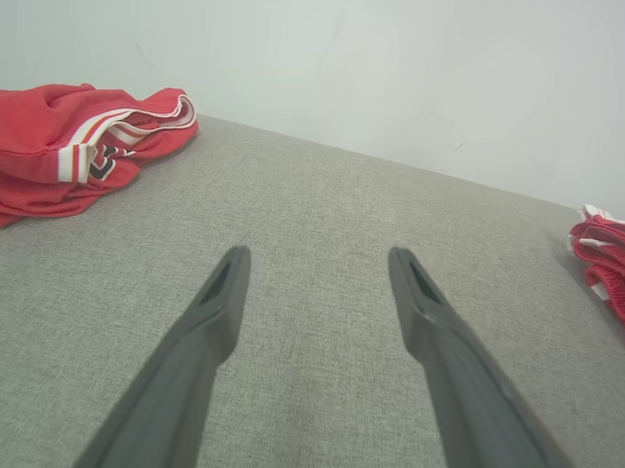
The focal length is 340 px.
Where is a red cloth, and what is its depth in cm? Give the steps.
Pixel: (58, 141)
Edge pixels: (41, 87), (70, 214)
Size in pixels = sqrt((70 - 41)^2 + (214 - 87)^2) = 130 px
Physical size ≈ 8.6 cm
Depth = focal length * physical size / size in pixels = 340 * 8.6 / 130 = 22.5 cm
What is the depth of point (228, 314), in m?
0.083
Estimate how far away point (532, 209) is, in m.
0.420
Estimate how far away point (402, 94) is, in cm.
57.9
